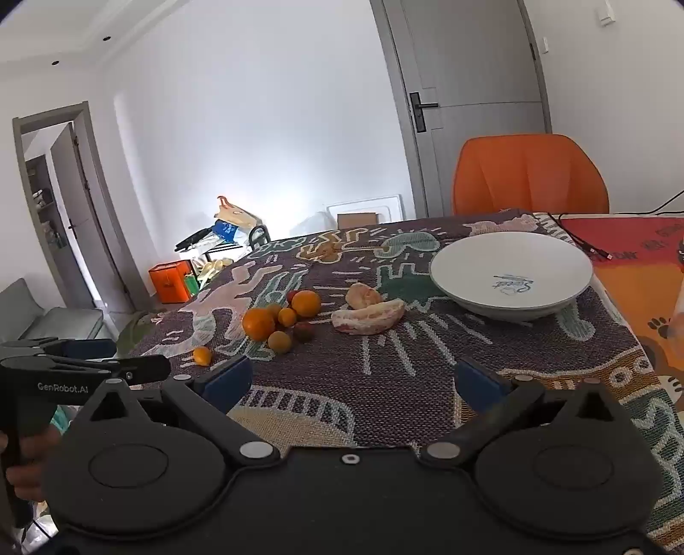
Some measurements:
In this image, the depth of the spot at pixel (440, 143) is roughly 1.608 m.
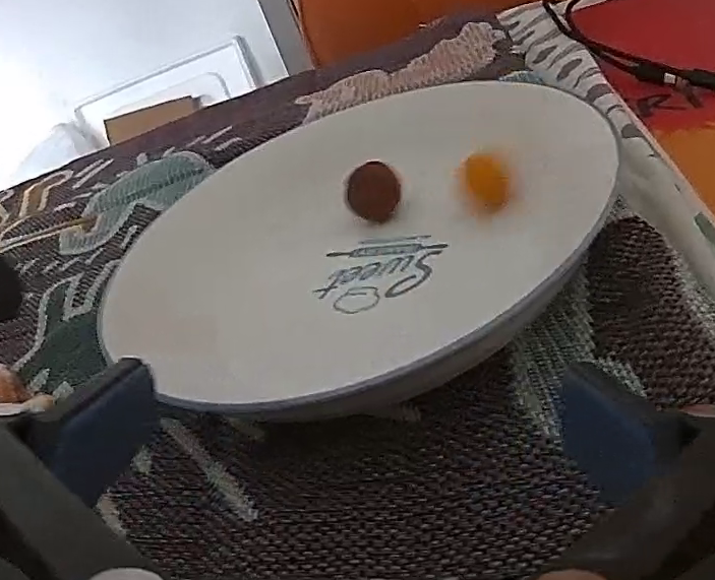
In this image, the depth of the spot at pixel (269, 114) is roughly 0.502 m.
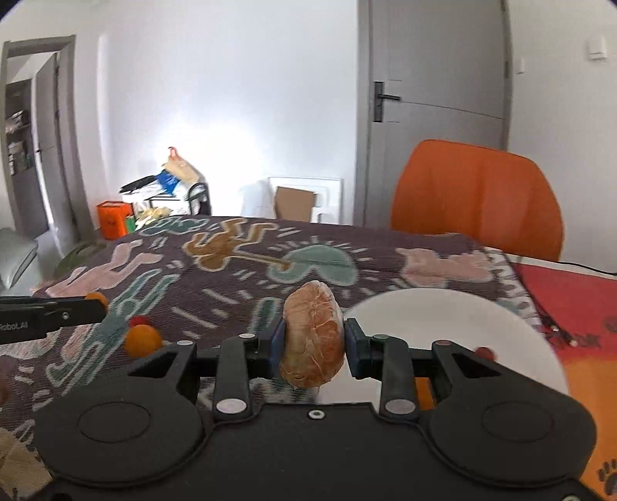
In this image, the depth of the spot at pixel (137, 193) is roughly 1.744 m.
